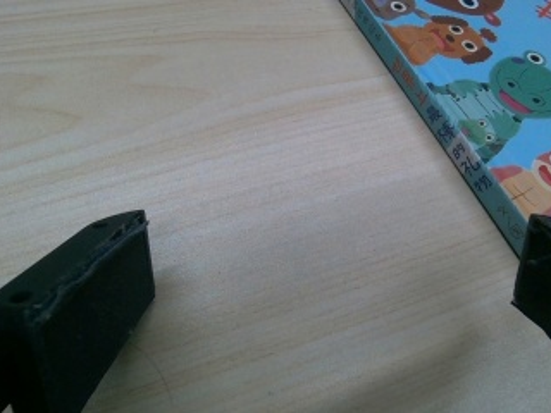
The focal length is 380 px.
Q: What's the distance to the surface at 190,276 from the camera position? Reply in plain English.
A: Its depth is about 105 millimeters.
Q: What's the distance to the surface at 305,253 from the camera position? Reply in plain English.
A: Its depth is about 110 millimeters.
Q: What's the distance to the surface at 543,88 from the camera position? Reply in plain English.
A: Its depth is about 137 millimeters.
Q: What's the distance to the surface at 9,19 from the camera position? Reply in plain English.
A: Its depth is about 146 millimeters.
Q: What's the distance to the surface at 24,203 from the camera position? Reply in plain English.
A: Its depth is about 113 millimeters.
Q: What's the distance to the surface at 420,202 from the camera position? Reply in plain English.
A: Its depth is about 119 millimeters.
